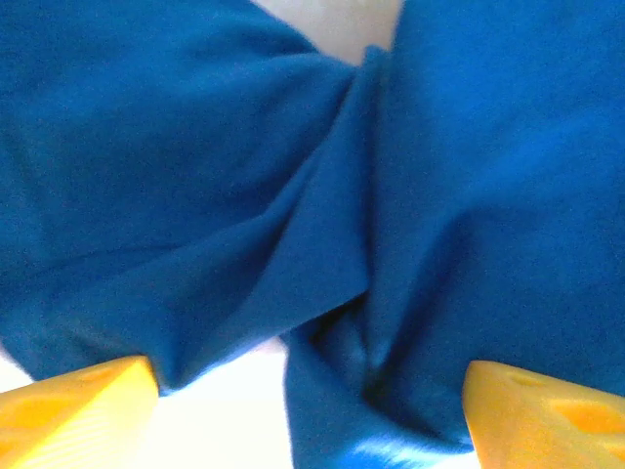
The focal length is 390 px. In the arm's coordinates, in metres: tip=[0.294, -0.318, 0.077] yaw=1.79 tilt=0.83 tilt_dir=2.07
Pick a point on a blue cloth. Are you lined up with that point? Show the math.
Blue cloth: at (220, 188)
Going straight down, the gripper lands at: (309, 378)
Offset right in the picture: about -0.001 m
Offset up in the picture: about 0.044 m
Picture right, in the arm's axes = (cos(yaw), sin(yaw)) = (cos(1.79), sin(1.79)) = (-0.217, 0.976)
Picture up, in the arm's axes = (-sin(yaw), cos(yaw)) = (-0.976, -0.217)
Move = offset right * picture right + offset up * picture up = -0.001 * (-0.217, 0.976) + 0.044 * (-0.976, -0.217) = (-0.043, -0.011) m
New position = tip + move = (0.294, -0.318) + (-0.043, -0.011) = (0.251, -0.329) m
Length of the move = sqrt((-0.043)^2 + (-0.011)^2) = 0.044 m
Lined up (within 0.02 m)? 0.044 >= 0.02, so no
